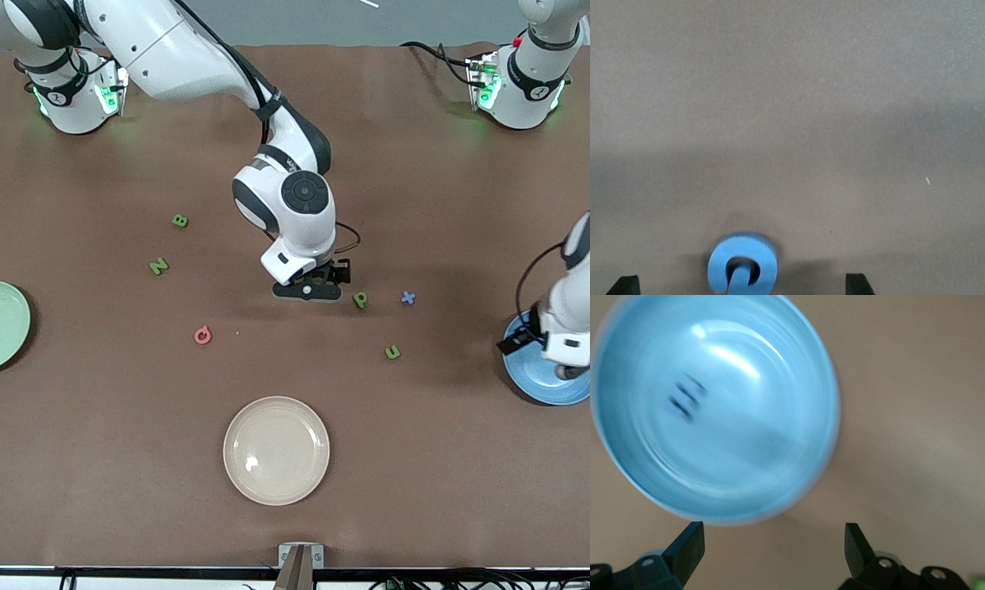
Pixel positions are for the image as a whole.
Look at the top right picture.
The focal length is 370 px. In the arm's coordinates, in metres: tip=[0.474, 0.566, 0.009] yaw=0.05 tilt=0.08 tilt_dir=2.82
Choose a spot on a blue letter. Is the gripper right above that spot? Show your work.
Blue letter: pixel (741, 269)
Where the gripper would land: (743, 280)
Gap right in the image ≈ -0.001 m
Gap up in the image ≈ 0.004 m
Image right, in the arm's axes = (cos(yaw), sin(yaw)) = (cos(0.05), sin(0.05)) = (0.999, 0.050)
Image up, in the arm's axes = (-sin(yaw), cos(yaw)) = (-0.050, 0.999)
Move = gap right × image right + gap up × image up = -0.001 × (0.999, 0.050) + 0.004 × (-0.050, 0.999) = (-0.001, 0.004) m
Goal = tip + move = (0.474, 0.566) + (-0.001, 0.004) = (0.473, 0.570) m
Length of the move = √((-0.001)² + 0.004²) = 0.004 m
Lined up (within 0.02 m)? 0.004 < 0.02, so yes
